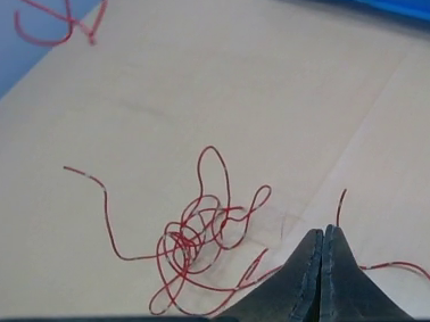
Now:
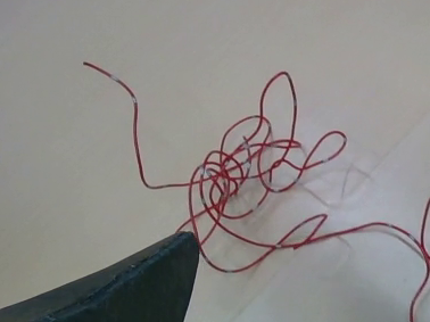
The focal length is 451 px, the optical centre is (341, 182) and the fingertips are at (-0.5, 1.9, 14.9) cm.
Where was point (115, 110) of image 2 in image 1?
[89, 203]
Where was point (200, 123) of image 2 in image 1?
[160, 203]
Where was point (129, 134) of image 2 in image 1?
[102, 218]
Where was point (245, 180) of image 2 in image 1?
[203, 245]
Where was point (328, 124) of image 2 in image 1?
[260, 185]
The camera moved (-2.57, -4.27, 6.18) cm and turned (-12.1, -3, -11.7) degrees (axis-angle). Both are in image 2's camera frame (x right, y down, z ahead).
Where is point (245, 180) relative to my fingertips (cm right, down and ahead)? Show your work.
In image 1: (203, 245)
Lens distortion: small
Corrected for the turn = (203, 245) rotated by (12.1, 3, 11.7) degrees = (228, 123)
Disparity in y = 123 − 180 = -57 px
Pixels from centre = 123 − 182 = -59 px
Depth = (focal length × move down − pixels from centre × move ahead) / disparity = (451 × (-4.27) − (-59) × 6.18) / (-57) = (-1925.77 − (-364.62)) / (-57) = -1561.15 / (-57) = 27.4 cm
Right of the camera = (x − centre x) × depth / focal length = (245 − 341) × 27.4 / 451 = -5.8 cm
Down from the camera = (y − centre y) × depth / focal length = (180 − 182) × 27.4 / 451 = -0.1 cm
Offset = (right, down, depth) − fingertips = (-5.8, -0.1, 27.4) − (-0.5, 1.9, 14.9) = (-5.3, -2.0, 12.5) cm
Would the fingertips close on that exact spot? no
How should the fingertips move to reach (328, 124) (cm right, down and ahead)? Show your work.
In image 1: (260, 185)
Lens distortion: small
Corrected for the turn = (260, 185) rotated by (12.1, 3, 11.7) degrees = (293, 75)
Disparity in y = 75 − 124 = -49 px
Pixels from centre = 75 − 182 = -107 px
Depth = (focal length × move down − pixels from centre × move ahead) / disparity = (451 × (-4.27) − (-107) × 6.18) / (-49) = (-1925.77 − (-661.26)) / (-49) = -1264.51 / (-49) = 25.8 cm
Right of the camera = (x − centre x) × depth / focal length = (328 − 341) × 25.8 / 451 = -0.7 cm
Down from the camera = (y − centre y) × depth / focal length = (124 − 182) × 25.8 / 451 = -3.3 cm
Offset = (right, down, depth) − fingertips = (-0.7, -3.3, 25.8) − (-0.5, 1.9, 14.9) = (-0.2, -5.2, 10.9) cm
Would the fingertips close on that exact spot? no
